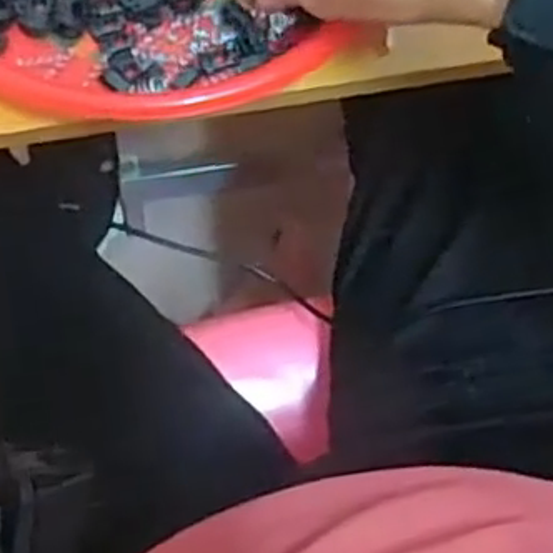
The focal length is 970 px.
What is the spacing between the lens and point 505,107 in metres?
0.51

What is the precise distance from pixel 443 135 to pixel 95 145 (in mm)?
448

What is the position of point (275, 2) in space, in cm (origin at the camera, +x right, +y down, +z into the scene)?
(0.0, -11.8, 41.2)

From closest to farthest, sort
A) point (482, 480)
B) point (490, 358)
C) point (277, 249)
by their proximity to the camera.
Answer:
point (482, 480) → point (490, 358) → point (277, 249)

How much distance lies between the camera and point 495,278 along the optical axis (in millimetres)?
505

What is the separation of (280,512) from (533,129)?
0.25 m

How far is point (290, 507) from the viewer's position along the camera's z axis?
1.284ft

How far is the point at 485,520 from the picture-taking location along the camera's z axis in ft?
1.21

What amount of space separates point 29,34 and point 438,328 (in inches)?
9.76

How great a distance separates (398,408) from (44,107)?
0.23m

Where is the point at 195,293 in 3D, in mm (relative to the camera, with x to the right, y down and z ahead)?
(-78, 16, 929)

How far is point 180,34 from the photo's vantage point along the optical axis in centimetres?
41.0

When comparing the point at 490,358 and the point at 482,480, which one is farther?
the point at 490,358

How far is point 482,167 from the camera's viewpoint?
0.51 m

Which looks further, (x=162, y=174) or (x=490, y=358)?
(x=162, y=174)

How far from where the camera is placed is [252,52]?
1.340 ft

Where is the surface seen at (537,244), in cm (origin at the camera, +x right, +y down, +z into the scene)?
(13.0, -1.8, 50.8)

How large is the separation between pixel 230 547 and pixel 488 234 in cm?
21.6

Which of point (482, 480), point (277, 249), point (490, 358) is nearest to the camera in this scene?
point (482, 480)

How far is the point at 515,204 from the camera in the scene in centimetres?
51.1

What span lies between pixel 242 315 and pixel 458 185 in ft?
1.31

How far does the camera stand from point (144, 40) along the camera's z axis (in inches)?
16.04
